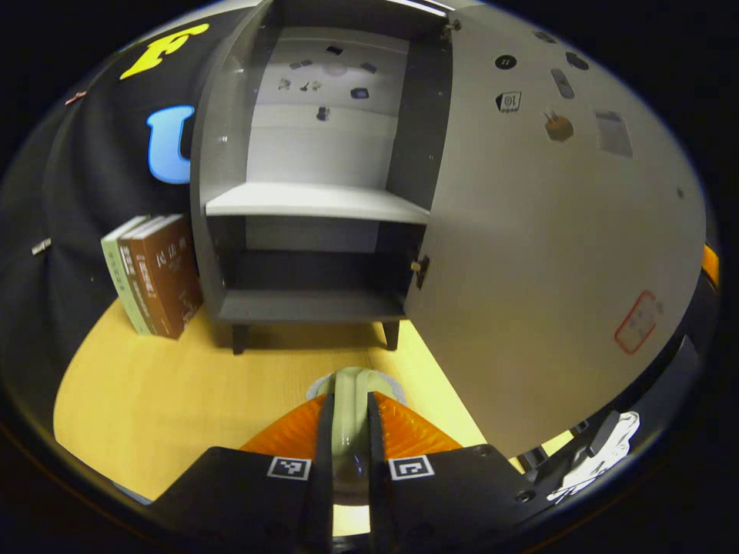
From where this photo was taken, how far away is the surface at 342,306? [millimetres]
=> It's about 443 millimetres away.
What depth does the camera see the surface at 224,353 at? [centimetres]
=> Depth: 41.9 centimetres.
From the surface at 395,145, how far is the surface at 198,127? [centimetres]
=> It comes to 45.4 centimetres.
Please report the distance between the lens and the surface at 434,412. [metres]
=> I'd estimate 0.385 metres.
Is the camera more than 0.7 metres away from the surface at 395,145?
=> Nope.
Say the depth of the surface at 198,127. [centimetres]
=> Looks like 19.9 centimetres.
